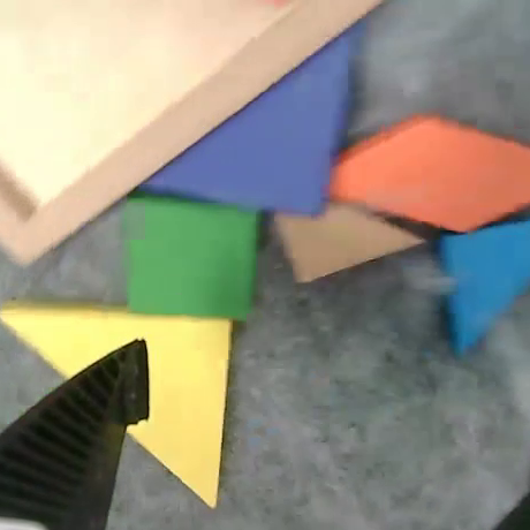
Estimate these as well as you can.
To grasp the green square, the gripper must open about 1.4 inches.
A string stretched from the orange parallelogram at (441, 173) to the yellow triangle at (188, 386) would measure 3.8 inches.
